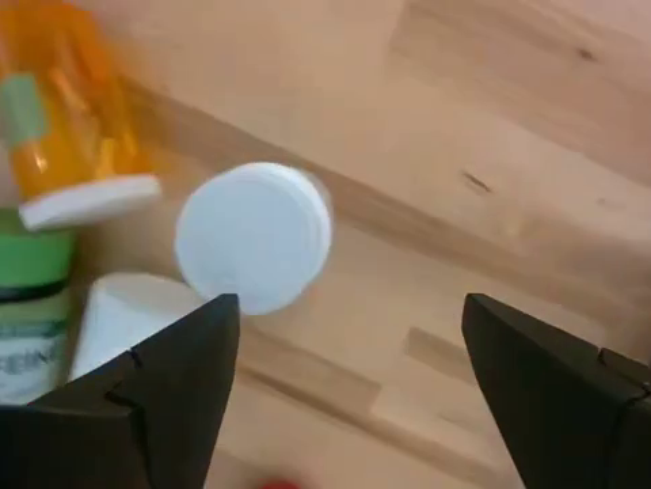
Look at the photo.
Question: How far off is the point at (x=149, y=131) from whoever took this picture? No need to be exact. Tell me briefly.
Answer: About 0.17 meters.

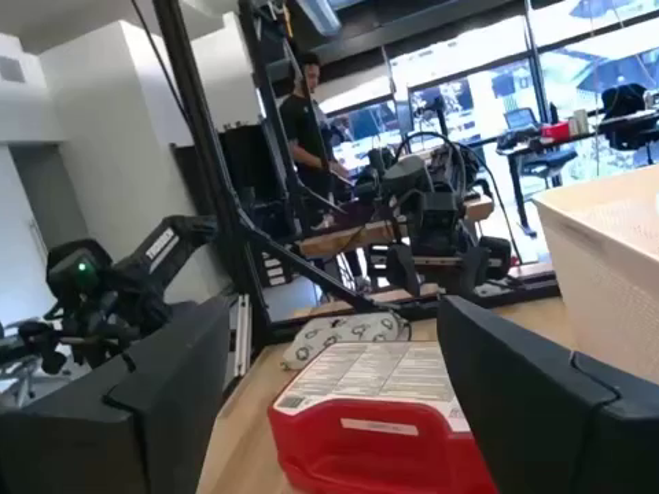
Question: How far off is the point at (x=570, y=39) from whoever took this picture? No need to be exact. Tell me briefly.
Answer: About 4.12 meters.

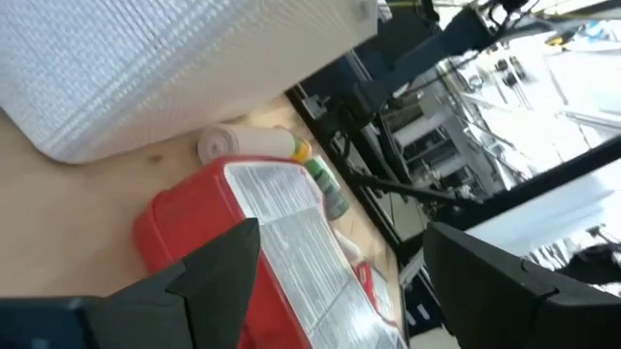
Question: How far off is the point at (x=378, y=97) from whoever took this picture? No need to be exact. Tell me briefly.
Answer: About 0.69 meters.

